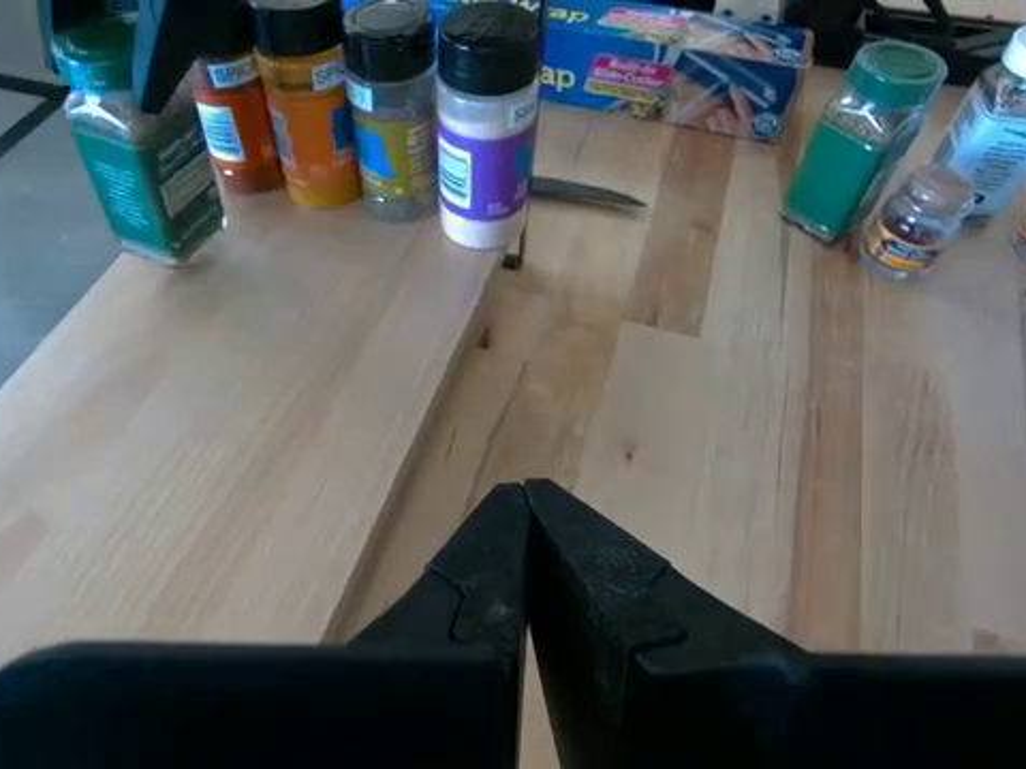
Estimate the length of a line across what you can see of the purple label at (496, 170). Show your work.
Real span ≈ 4.4 cm
Edges: (439, 170), (529, 170)
Apparent span = 529 − 439 = 90 px
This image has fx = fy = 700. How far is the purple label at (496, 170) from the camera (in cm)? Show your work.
Depth = focal length × real span / apparent span = 700 × 4.4 / 90 = 34.2 cm
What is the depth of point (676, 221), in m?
0.448
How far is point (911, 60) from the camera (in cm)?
35.9
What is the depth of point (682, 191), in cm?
46.5
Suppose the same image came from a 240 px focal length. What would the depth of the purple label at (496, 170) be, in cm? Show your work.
Depth = focal length × real span / apparent span = 240 × 4.4 / 90 = 11.7 cm
